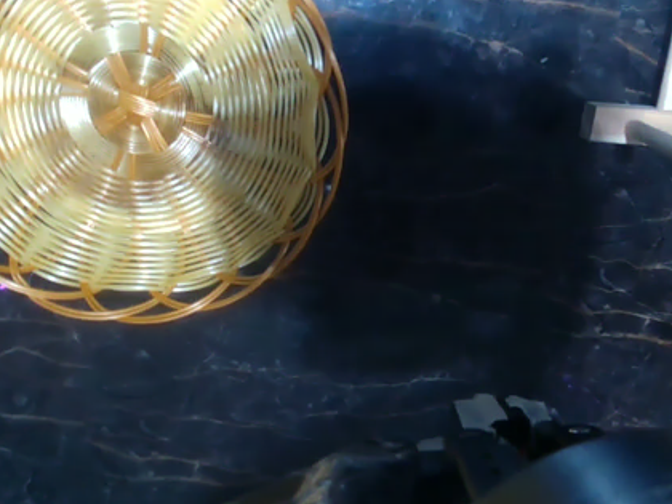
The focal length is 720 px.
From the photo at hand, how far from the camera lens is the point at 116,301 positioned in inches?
15.69

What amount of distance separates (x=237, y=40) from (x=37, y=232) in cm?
14.6

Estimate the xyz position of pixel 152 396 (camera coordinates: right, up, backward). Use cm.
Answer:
(-11.3, -8.9, -45.5)

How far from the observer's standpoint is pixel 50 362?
447mm

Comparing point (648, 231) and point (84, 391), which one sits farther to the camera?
point (84, 391)

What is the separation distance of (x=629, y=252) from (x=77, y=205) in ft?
1.025

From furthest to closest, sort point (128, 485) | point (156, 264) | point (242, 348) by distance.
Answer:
point (128, 485) > point (242, 348) > point (156, 264)

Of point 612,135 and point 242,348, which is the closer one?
point 612,135

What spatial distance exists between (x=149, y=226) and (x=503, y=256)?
0.201m

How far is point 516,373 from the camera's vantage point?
44.8cm

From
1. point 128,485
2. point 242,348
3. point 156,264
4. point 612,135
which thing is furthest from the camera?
point 128,485

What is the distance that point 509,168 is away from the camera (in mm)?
401

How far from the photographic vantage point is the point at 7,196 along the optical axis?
0.387 m

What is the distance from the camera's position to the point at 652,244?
1.369 ft

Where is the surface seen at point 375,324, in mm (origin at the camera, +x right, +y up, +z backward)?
(24, -44, -437)

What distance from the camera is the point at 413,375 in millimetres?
449

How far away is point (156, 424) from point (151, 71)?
0.720 feet

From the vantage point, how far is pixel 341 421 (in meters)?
0.461

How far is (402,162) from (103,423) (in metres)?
0.248

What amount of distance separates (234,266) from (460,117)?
0.146 meters

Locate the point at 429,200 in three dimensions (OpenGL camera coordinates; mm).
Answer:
(53, 29, -409)

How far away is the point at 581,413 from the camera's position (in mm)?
459

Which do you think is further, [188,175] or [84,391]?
[84,391]
